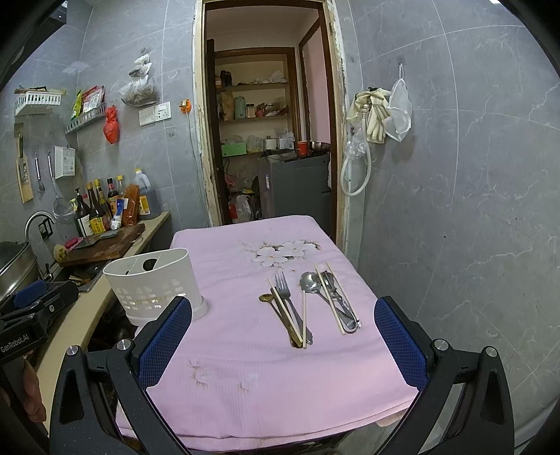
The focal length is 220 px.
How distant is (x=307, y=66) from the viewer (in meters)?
1.59

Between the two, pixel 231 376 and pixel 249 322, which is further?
pixel 249 322

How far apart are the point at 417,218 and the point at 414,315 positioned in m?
0.44

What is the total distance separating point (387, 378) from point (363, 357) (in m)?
0.05

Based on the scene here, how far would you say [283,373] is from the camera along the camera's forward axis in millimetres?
251

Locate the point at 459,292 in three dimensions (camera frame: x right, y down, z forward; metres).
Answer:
(0.619, 0.194, 0.535)

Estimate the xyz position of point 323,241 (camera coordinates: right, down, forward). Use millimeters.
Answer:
(121, 14, 612)

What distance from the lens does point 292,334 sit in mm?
327

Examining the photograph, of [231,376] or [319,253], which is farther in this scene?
[319,253]

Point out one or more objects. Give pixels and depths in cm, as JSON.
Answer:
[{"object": "gold spoon", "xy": [280, 316], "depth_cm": 36.7}, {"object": "grey tiled wall", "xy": [454, 210], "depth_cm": 54.2}, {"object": "doorway", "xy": [265, 140], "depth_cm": 207.6}, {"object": "fork", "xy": [286, 297], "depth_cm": 41.2}, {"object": "steel spoon", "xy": [315, 288], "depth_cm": 41.9}]

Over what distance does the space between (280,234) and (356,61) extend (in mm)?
1022

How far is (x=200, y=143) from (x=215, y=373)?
3.139 ft

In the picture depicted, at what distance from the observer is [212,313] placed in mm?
386

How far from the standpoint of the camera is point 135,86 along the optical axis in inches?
24.41

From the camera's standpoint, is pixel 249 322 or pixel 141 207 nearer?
pixel 249 322

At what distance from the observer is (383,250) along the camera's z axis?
103.2cm

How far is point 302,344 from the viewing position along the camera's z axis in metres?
0.30

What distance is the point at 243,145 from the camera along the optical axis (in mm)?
1998
